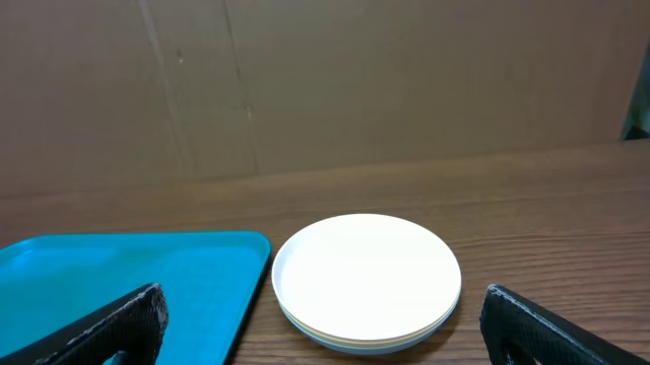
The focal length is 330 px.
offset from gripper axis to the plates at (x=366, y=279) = 4.4 cm right, 16.2 cm down
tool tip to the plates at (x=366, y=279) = 25.8 cm
